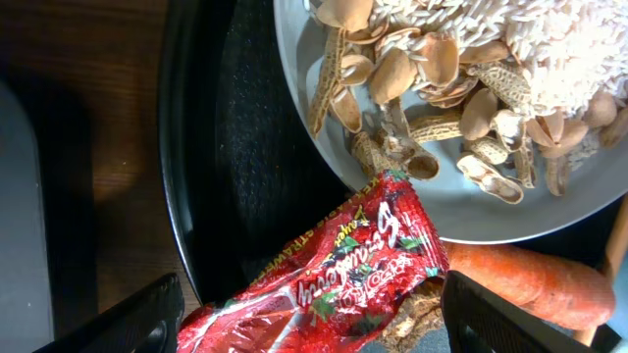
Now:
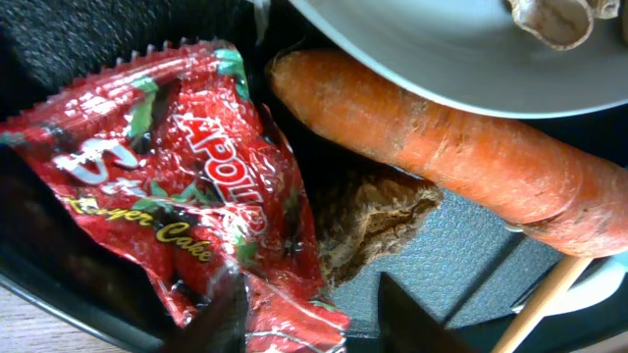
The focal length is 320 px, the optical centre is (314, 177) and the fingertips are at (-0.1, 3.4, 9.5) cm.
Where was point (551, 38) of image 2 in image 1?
[506, 197]
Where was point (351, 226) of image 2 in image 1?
[409, 309]
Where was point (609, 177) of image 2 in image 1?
[565, 273]
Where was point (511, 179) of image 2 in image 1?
[498, 277]
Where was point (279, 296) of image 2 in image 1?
out of view
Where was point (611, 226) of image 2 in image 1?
[576, 305]
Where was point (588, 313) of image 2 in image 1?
out of view
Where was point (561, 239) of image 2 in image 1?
[547, 315]
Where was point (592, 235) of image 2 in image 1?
[566, 311]
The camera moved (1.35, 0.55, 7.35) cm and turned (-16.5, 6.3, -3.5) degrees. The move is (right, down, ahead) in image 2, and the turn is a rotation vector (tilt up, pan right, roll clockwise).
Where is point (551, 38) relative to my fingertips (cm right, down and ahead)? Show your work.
Same point in image 1: (506, 197)
Lens distortion: small
Without the rotation = (506, 197) rotated by (16.5, -6.3, 3.5) degrees = (465, 115)
Shift in x = 465 - 551 = -86 px
Pixels from centre = 465 - 314 = 151 px
Depth = (focal length * move right - pixels from centre * move ahead) / shift = (320 * 1.35 - 151 * 7.35) / (-86) = (432 - 1109.85) / (-86) = -677.85 / (-86) = 7.9 cm
Right of the camera = (x - centre x) * depth / focal length = (551 - 314) * 7.9 / 320 = 5.9 cm
Down from the camera = (y - centre y) * depth / focal length = (38 - 177) * 7.9 / 320 = -3.4 cm
From the fingertips = (right, down, depth) - fingertips = (5.9, -3.4, 7.9) - (-0.1, 3.4, 9.5) = (6.0, -6.8, -1.6) cm
Would closing now pinch that exact spot? no
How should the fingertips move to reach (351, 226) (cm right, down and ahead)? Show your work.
Same point in image 1: (409, 309)
Lens distortion: small, but the shift is too small to rely on once the turn is undone
Depth ~ 8.2 cm
Right of the camera = (x - centre x) * depth / focal length = (351 - 314) * 8.2 / 320 = 0.9 cm
Down from the camera = (y - centre y) * depth / focal length = (226 - 177) * 8.2 / 320 = 1.3 cm
From the fingertips = (right, down, depth) - fingertips = (0.9, 1.3, 8.2) - (-0.1, 3.4, 9.5) = (1.0, -2.1, -1.3) cm
Would closing now pinch that exact spot? no
